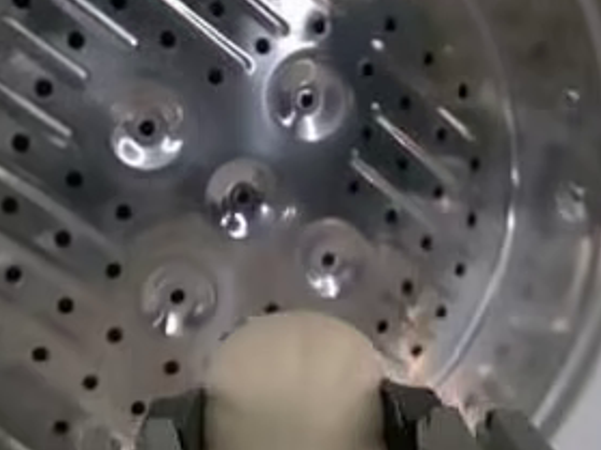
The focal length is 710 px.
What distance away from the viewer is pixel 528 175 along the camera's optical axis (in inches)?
13.72

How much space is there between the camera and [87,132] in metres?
0.282

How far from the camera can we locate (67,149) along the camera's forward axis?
28.1cm

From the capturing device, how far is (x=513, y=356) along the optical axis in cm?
33.7

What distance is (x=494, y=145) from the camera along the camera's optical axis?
1.153ft

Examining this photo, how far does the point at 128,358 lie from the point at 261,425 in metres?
0.102

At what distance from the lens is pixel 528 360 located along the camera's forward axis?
1.071ft

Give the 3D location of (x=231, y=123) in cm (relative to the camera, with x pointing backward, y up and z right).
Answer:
(-30.5, 4.3, -3.0)

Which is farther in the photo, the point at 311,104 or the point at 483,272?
the point at 483,272

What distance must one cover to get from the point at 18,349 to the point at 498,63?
25.3cm

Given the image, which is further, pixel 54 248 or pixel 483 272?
pixel 483 272

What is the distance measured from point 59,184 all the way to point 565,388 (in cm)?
22.7

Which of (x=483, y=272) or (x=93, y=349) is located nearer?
(x=93, y=349)

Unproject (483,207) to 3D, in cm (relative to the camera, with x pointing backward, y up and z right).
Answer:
(-35.7, 0.8, 9.0)

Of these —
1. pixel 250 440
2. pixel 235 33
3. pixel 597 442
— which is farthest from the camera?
pixel 597 442

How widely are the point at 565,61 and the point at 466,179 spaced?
70 mm

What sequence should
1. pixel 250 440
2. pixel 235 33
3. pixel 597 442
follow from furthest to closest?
pixel 597 442, pixel 235 33, pixel 250 440

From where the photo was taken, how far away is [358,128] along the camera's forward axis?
12.88 inches

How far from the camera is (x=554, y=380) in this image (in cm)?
30.7

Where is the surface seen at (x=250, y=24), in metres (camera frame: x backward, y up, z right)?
(-0.302, 0.085, -0.022)

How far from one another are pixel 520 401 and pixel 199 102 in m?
0.191

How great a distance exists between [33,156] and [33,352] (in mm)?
81

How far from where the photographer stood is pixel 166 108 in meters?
0.293
